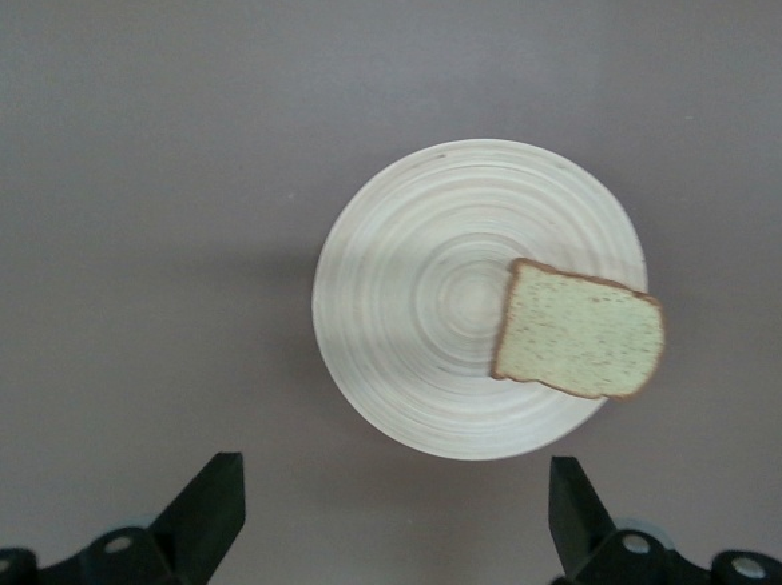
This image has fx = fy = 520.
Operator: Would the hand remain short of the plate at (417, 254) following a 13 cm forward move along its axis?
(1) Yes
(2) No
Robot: 1
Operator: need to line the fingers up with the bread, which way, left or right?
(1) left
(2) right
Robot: 2
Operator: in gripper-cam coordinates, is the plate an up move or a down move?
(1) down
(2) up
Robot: 2
